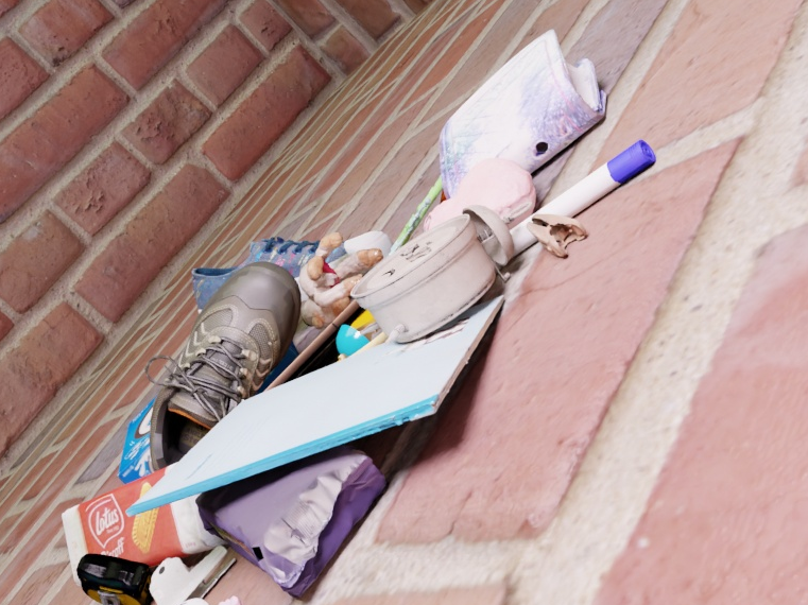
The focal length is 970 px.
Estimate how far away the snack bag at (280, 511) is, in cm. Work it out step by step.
Edges: (350, 447), (253, 564)
Physical span across the view ≈ 10.6 cm
Span in the image = √((350 - 253)² + (564 - 447)²) = 152 px
Depth = focal length × physical span / span in the image = 970 × 10.6 / 152 = 67.6 cm
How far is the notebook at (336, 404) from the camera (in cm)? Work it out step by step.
Edges: (128, 513), (500, 298)
Physical span across the view ≈ 30.4 cm
Span in the image = √((500 - 128)² + (513 - 298)²) = 430 px
Depth = focal length × physical span / span in the image = 970 × 30.4 / 430 = 68.6 cm
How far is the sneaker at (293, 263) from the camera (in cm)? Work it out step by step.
Edges: (193, 293), (386, 233)
Physical span across the view ≈ 22.5 cm
Span in the image = √((386 - 193)² + (293 - 233)²) = 202 px
Depth = focal length × physical span / span in the image = 970 × 22.5 / 202 = 108.0 cm
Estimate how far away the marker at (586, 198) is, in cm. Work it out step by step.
Edges: (513, 241), (652, 148)
Physical span across the view ≈ 12.4 cm
Span in the image = √((652 - 513)² + (241 - 148)²) = 167 px
Depth = focal length × physical span / span in the image = 970 × 12.4 / 167 = 72.0 cm
